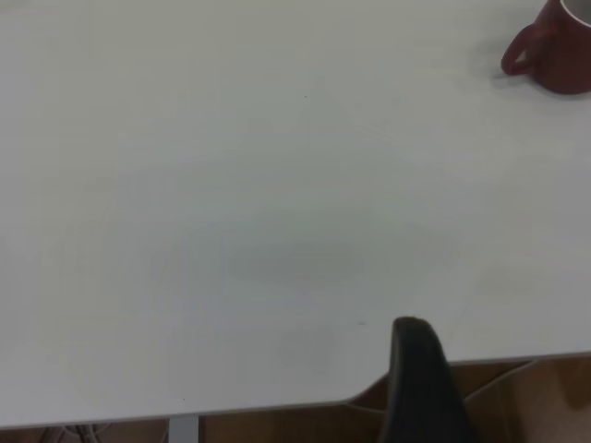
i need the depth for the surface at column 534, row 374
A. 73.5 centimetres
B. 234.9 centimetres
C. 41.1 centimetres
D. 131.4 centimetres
D.

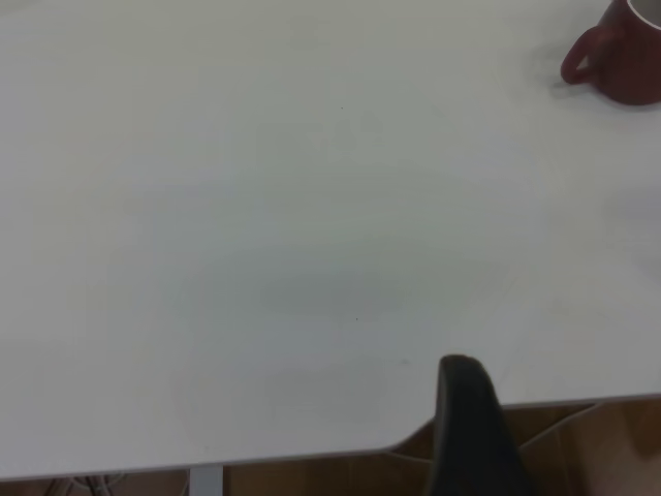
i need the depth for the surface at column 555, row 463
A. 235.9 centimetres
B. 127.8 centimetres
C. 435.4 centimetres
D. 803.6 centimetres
B.

